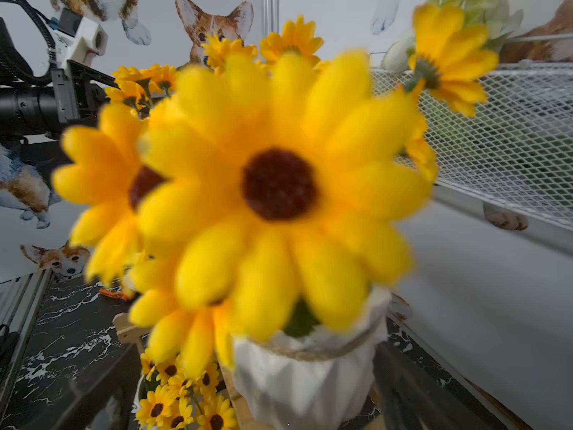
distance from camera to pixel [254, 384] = 4.4 inches
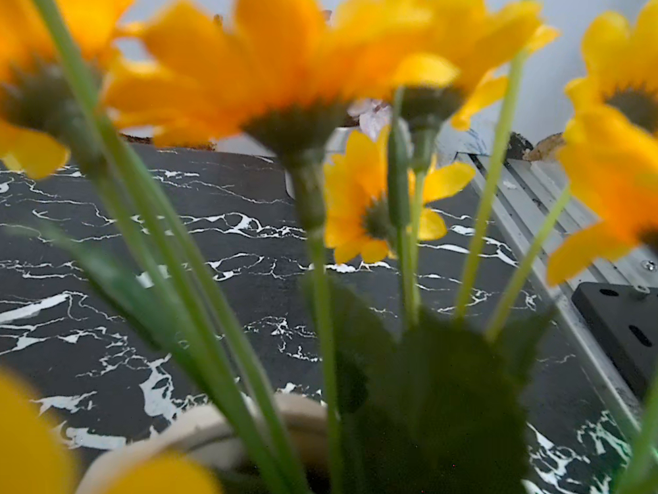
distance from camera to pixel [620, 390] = 9.1 inches
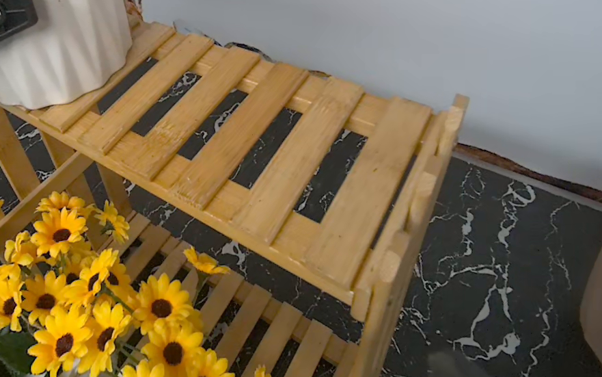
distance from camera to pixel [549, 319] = 19.3 inches
